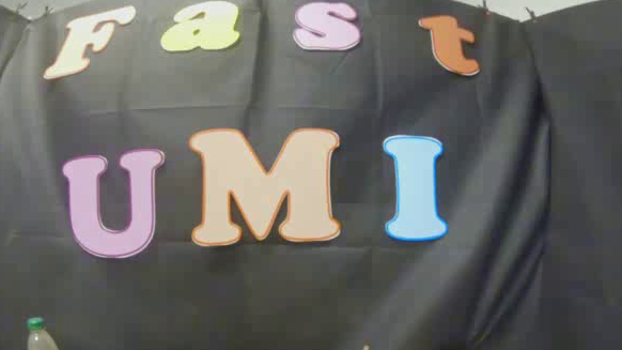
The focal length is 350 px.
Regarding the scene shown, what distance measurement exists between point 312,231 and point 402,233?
0.228 meters

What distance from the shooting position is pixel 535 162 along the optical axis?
2.930 feet

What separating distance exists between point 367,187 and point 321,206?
5.02 inches

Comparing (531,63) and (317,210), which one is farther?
(531,63)

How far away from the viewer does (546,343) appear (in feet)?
2.380

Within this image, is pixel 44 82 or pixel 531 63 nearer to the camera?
pixel 44 82

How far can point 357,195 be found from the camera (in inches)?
33.99

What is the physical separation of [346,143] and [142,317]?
0.727 meters

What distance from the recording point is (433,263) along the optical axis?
83.5 centimetres

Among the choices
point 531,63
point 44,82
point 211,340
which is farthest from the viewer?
point 531,63

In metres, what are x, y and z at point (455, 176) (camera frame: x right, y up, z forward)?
(0.384, 0.015, 0.892)

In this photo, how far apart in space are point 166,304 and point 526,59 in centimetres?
138.1

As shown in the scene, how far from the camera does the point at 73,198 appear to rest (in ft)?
2.606

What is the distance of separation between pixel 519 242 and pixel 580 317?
297 mm

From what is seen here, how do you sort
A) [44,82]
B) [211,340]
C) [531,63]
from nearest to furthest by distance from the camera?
[211,340] → [44,82] → [531,63]

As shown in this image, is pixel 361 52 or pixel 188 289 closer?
pixel 188 289

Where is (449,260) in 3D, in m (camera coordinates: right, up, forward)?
(0.359, -0.235, 0.828)

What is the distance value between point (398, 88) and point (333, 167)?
1.050 feet

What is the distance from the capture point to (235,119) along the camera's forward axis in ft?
2.871

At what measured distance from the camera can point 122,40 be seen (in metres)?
0.912

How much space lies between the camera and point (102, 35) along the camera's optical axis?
0.917 metres

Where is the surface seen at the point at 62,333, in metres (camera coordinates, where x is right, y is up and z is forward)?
(-0.714, -0.450, 0.709)

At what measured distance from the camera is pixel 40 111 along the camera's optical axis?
831mm
